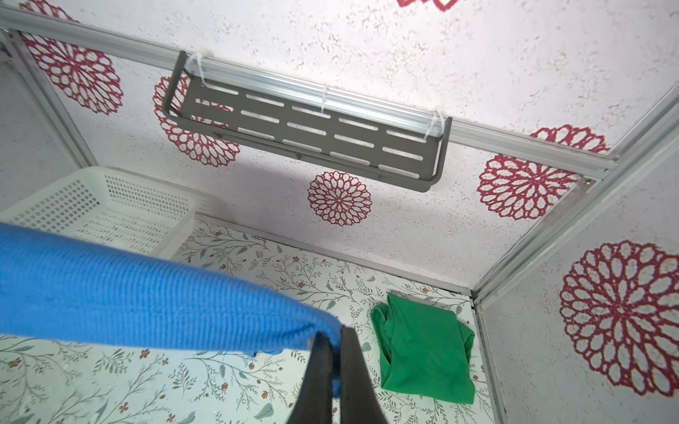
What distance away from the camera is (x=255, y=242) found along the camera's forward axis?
68.6cm

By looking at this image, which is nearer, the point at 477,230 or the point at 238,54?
the point at 238,54

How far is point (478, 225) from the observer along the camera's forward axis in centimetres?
57.2

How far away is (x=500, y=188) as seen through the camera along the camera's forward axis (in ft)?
1.642

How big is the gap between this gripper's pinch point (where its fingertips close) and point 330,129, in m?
0.385

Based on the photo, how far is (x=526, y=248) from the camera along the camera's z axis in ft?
1.807

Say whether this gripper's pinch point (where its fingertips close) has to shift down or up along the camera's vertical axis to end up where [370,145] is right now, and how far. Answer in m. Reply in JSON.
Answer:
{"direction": "up", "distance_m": 0.155}

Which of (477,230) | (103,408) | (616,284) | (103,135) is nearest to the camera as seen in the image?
(616,284)

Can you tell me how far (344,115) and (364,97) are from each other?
4.5cm

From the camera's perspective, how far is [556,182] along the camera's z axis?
46.8cm

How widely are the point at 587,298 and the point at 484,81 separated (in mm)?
406

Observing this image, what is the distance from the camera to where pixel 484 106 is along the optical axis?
1.337 ft

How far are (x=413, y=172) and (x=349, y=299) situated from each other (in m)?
0.354

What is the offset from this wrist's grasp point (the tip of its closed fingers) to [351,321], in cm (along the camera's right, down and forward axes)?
(3.4, 21.0, 47.9)

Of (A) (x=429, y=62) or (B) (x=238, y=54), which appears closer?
(A) (x=429, y=62)

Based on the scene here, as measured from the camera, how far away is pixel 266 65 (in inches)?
17.29

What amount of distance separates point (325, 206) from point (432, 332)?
38.0 cm

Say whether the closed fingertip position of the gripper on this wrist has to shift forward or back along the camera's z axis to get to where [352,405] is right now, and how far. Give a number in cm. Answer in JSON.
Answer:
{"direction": "back", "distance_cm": 3.5}

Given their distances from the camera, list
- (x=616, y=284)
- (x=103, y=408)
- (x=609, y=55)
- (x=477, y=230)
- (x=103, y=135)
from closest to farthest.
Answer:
(x=609, y=55) → (x=616, y=284) → (x=103, y=408) → (x=477, y=230) → (x=103, y=135)

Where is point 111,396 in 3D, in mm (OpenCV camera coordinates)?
(-404, 318, 422)

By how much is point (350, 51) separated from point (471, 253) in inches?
21.65

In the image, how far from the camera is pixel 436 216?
0.584m

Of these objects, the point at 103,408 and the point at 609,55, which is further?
the point at 103,408

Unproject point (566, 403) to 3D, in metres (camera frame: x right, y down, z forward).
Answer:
(0.406, 0.327, 0.419)

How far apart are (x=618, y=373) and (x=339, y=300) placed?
19.19 inches

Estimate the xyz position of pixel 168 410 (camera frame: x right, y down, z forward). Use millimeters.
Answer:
(-301, 339, 420)

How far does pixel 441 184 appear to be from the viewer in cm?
52.6
